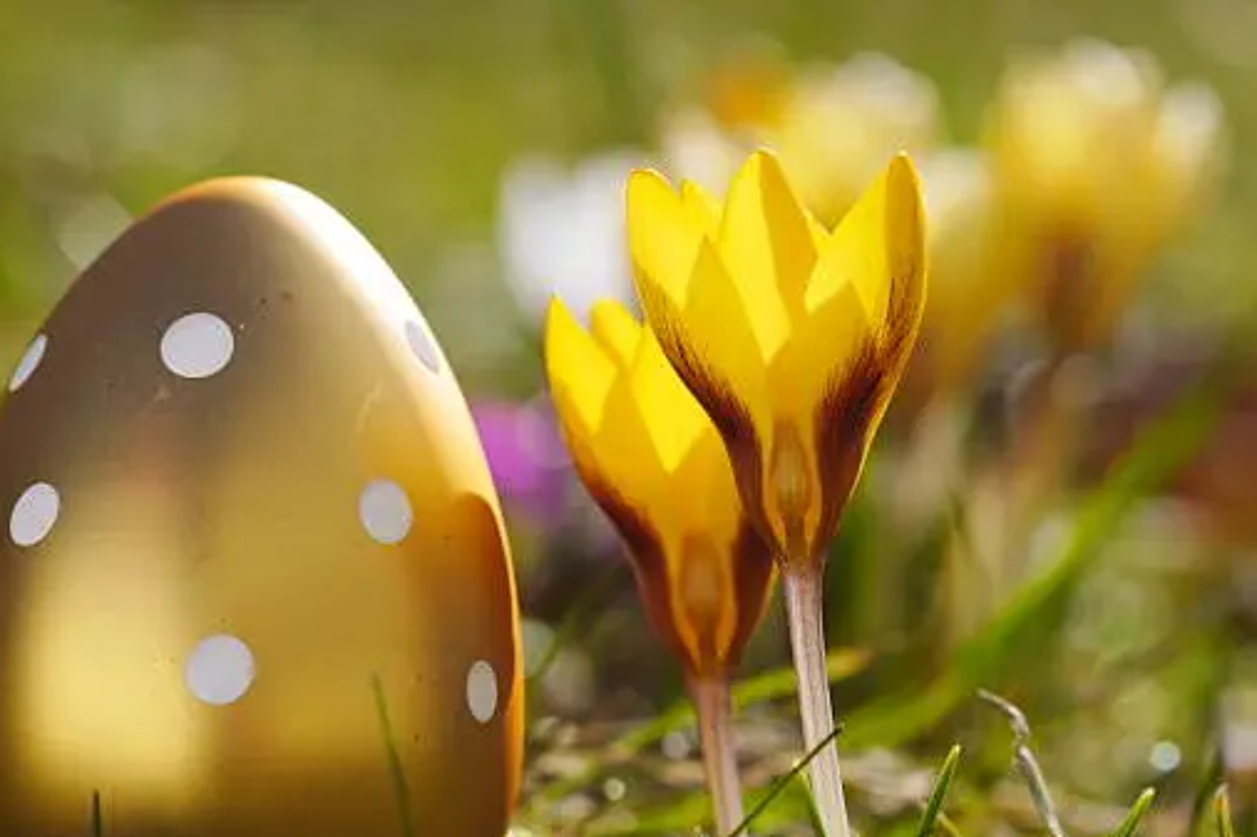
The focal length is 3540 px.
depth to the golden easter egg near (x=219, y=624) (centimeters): 25
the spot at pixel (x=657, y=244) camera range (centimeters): 24
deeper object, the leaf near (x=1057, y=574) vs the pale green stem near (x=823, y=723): leaf
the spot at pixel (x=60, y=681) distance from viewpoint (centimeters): 25
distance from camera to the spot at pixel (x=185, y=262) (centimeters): 27
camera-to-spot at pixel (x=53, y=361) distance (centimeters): 26
